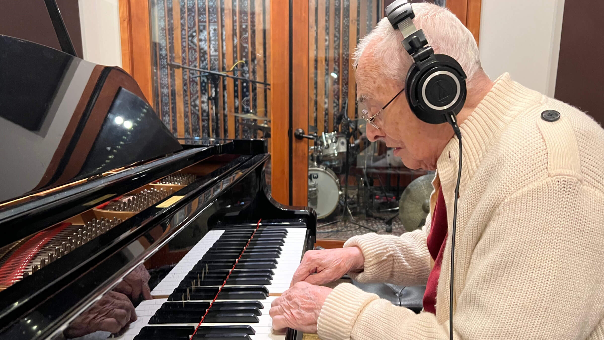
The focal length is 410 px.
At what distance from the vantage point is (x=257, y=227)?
165cm

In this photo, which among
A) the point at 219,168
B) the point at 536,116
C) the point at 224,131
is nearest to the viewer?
the point at 536,116

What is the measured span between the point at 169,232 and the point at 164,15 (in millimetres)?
3040

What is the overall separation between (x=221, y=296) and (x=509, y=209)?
2.52 feet

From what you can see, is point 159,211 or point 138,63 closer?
point 159,211

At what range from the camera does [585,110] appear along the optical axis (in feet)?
8.16

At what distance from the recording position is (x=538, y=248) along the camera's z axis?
688 millimetres

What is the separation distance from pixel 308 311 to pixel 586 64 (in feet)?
8.18

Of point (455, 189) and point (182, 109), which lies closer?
point (455, 189)

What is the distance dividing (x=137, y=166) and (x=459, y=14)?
266 cm

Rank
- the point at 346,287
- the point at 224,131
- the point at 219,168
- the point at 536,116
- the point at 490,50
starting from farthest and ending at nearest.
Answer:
the point at 224,131 > the point at 490,50 > the point at 219,168 > the point at 346,287 > the point at 536,116

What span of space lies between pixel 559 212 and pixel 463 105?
0.33 meters

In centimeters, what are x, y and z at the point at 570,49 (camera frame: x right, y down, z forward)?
(174, -78, 267)

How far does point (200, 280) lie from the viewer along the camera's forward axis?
112 centimetres

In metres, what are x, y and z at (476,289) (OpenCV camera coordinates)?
(0.32, 0.22, 0.75)

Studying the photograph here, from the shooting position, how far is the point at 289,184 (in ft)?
11.4

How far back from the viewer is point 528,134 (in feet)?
2.52

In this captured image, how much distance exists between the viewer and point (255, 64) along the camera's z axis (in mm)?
3428

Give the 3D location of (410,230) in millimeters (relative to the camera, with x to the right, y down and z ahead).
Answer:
(869, 487, 3312)

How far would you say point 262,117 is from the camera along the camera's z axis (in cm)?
346

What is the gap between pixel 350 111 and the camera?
3449 mm

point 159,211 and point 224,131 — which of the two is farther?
point 224,131

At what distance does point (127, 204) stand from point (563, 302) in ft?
3.58
